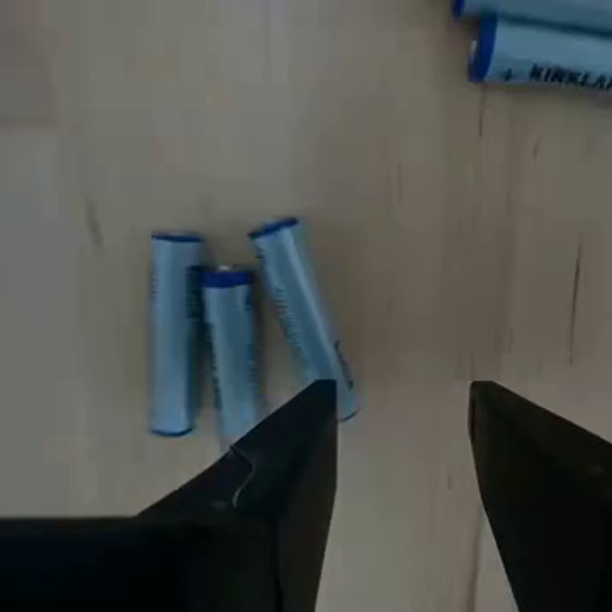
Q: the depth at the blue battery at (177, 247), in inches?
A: 4.2
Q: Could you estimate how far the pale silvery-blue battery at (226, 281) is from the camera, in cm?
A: 10.9
